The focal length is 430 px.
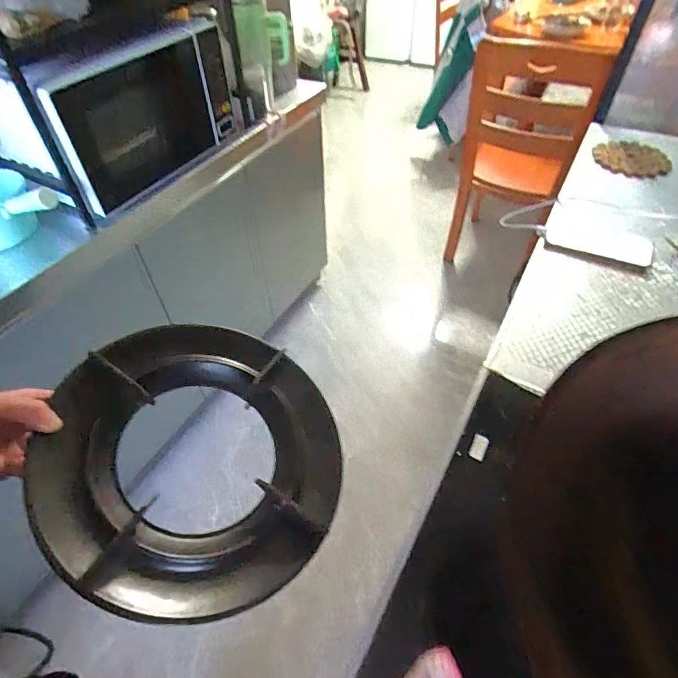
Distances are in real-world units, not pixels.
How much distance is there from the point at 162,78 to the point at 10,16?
9.48 inches

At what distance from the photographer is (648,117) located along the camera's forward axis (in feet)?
6.38

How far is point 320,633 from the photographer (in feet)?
3.48

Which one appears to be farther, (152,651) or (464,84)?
(464,84)

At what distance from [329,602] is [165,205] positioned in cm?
102.6

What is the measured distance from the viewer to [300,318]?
166.9 cm

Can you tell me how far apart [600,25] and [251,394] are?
2.19 metres

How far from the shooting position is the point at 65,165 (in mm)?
766

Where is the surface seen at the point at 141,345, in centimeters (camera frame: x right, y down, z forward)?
(-19.5, 0.6, 42.0)

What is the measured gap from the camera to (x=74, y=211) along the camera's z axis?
2.760ft

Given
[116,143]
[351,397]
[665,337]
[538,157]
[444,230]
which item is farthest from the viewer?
[444,230]

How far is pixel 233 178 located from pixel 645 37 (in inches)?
66.30

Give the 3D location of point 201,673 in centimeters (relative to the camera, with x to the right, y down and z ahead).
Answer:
(-32.1, 77.3, 101.8)

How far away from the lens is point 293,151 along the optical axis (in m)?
1.32

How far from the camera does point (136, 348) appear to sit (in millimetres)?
417

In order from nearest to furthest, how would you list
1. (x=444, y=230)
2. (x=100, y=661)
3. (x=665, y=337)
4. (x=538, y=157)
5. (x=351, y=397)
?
(x=665, y=337)
(x=100, y=661)
(x=351, y=397)
(x=538, y=157)
(x=444, y=230)

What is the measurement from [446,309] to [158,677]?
1520mm

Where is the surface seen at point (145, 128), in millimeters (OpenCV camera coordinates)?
(-405, -441, 879)

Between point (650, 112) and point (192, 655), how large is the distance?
8.503 ft

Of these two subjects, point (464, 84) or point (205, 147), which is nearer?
point (205, 147)

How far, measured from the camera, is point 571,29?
1.69m

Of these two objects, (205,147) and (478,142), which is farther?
(478,142)

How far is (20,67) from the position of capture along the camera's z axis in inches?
25.09
